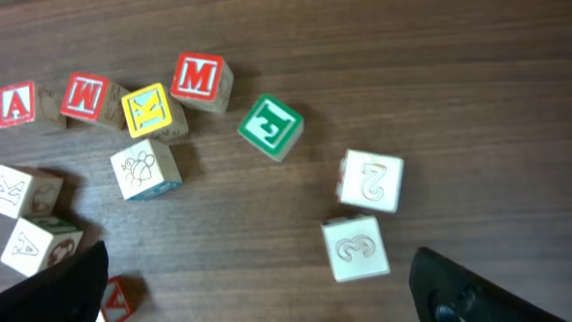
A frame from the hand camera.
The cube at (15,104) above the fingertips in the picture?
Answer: Yes.
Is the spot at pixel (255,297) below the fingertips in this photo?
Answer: Yes.
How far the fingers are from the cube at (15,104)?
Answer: The fingertips are 0.225 m from the cube at (15,104).
